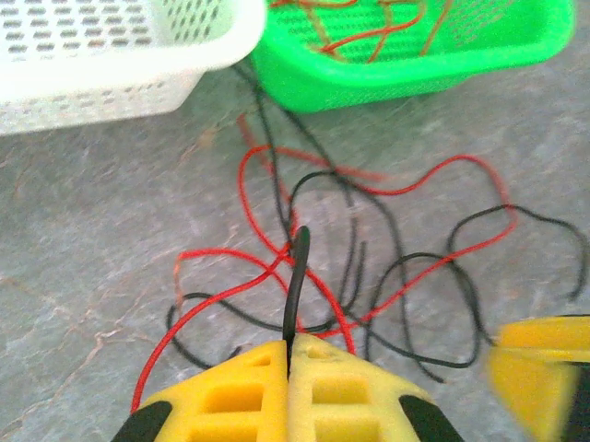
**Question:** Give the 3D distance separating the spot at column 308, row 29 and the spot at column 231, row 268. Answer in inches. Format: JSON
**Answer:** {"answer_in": 8.6}

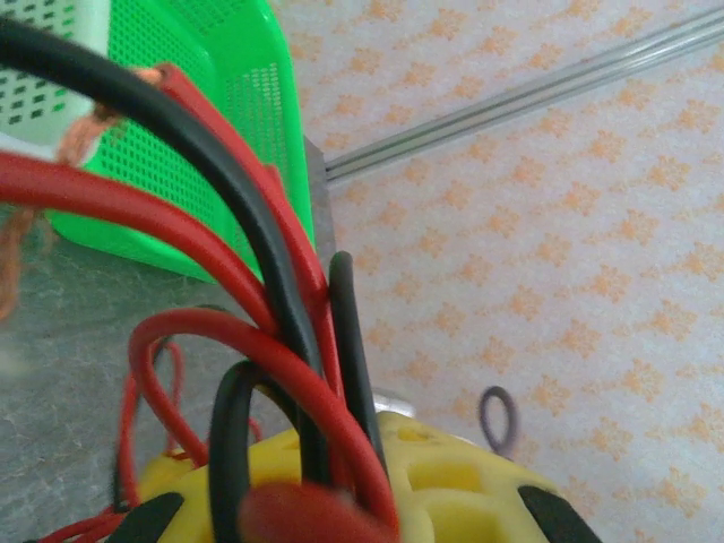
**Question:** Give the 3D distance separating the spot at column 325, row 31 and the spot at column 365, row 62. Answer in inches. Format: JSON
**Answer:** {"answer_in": 3.3}

